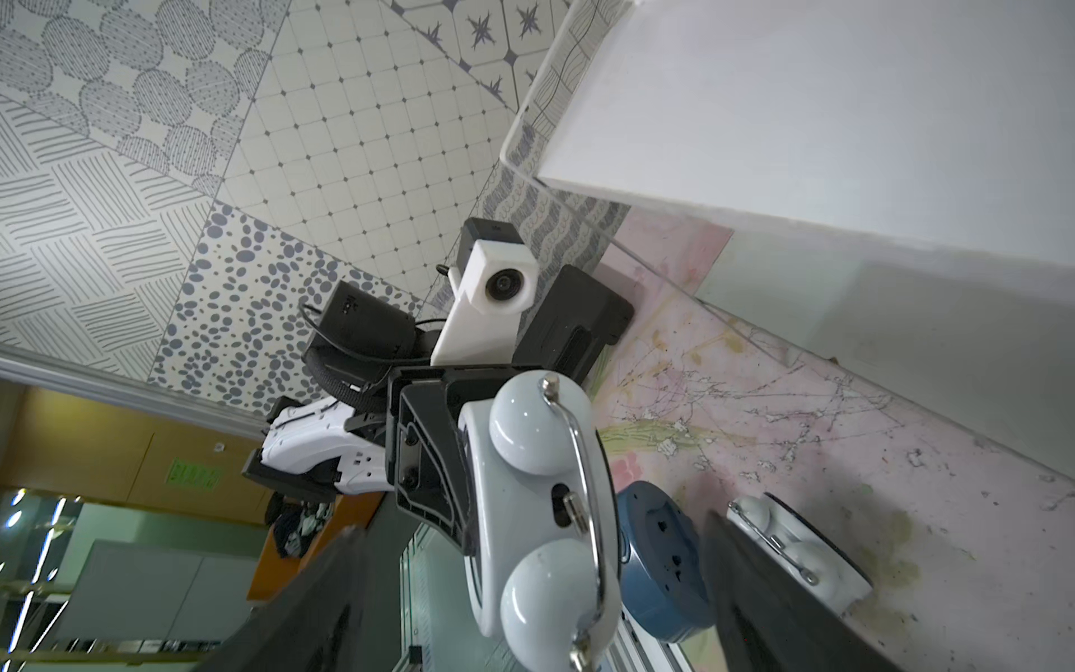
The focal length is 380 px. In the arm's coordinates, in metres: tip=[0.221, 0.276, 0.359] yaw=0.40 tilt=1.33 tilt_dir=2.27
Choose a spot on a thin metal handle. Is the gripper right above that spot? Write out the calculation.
Thin metal handle: pixel (550, 383)
Spot straight below the gripper: (916, 642)
Error right in the picture: about 0.001 m
Error up in the picture: about 0.047 m
Picture right, in the arm's axes = (cos(yaw), sin(yaw)) = (cos(0.40), sin(0.40)) = (0.921, 0.389)
Picture up, in the arm's axes = (-sin(yaw), cos(yaw)) = (-0.389, 0.921)
Move = error right * picture right + error up * picture up = 0.001 * (0.921, 0.389) + 0.047 * (-0.389, 0.921) = (-0.017, 0.044) m
Goal = tip + move = (0.221, 0.276) + (-0.017, 0.044) = (0.204, 0.320) m
Distance to move = sqrt((-0.017)^2 + 0.044^2) = 0.047 m
Lined up (within 0.02 m)? 0.047 >= 0.02, so no
